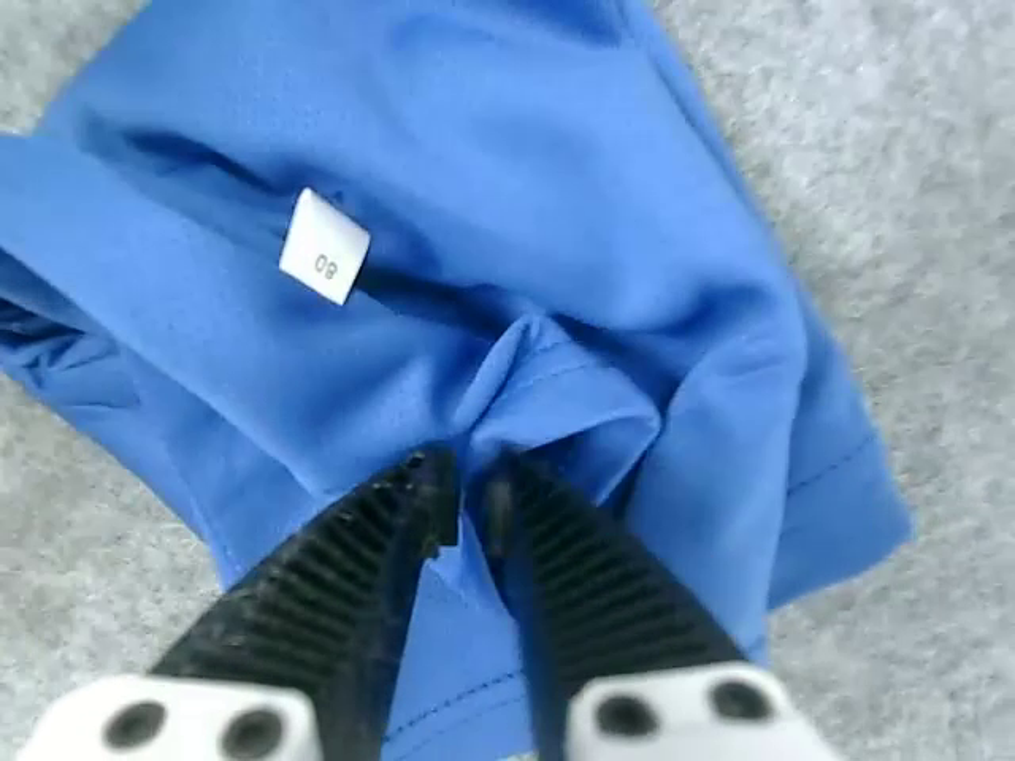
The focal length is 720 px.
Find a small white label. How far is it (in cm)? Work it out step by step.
Position in the image: (322, 246)
Edge pixels: (289, 229), (361, 265)
Size in pixels = √((361 - 289)² + (265 - 229)²) = 80 px
Real size ≈ 1.3 cm
Distance from the camera = focal length × real size / size in pixels = 720 × 1.3 / 80 = 11.7 cm
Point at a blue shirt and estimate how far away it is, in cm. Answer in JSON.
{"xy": [524, 208], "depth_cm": 11.9}
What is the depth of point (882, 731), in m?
0.198
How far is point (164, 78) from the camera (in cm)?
11.2
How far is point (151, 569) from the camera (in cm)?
17.5
